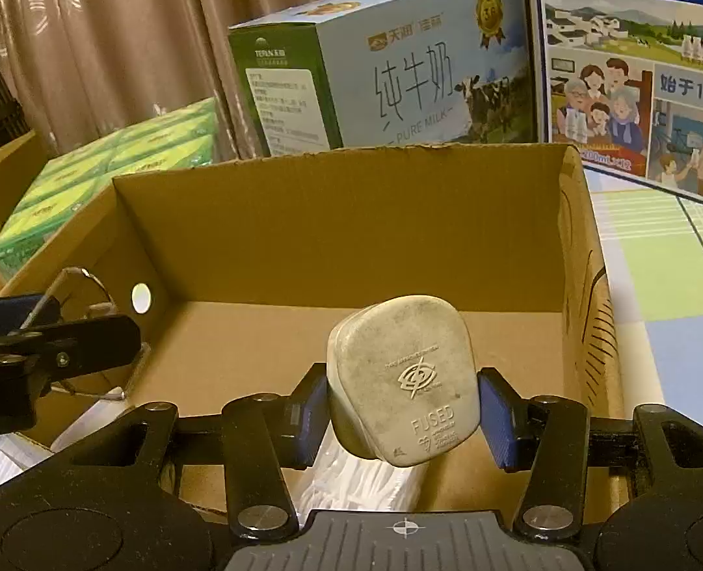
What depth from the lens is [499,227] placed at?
0.912 feet

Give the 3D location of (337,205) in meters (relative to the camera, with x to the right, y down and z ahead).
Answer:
(-0.009, -0.049, 0.301)

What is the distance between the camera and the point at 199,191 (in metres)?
0.33

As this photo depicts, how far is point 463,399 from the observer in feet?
0.41

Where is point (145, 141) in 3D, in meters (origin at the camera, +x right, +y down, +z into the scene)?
(-0.239, -0.160, 0.507)

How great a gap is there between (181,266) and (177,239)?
0.03 m

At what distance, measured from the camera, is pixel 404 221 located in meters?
0.29

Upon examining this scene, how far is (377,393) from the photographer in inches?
4.87

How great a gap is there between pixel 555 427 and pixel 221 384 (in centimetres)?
28.9

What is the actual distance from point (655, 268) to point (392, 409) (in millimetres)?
300

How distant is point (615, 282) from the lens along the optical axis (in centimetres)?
32.3

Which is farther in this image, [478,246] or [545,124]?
[545,124]

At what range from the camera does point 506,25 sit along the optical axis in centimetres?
40.9

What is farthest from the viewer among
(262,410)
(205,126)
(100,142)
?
(100,142)

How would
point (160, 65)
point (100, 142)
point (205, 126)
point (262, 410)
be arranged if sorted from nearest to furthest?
point (262, 410)
point (205, 126)
point (100, 142)
point (160, 65)

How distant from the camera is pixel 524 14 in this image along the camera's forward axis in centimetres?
42.1

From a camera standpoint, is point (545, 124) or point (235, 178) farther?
point (545, 124)

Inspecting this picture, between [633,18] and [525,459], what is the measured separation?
39.5cm

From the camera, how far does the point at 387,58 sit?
330 millimetres

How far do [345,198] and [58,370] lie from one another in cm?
20.0

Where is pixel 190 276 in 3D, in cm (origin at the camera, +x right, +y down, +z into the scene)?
(-13.5, -0.7, 39.1)

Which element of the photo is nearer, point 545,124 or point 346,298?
point 346,298

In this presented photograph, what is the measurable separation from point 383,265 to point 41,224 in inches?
13.49
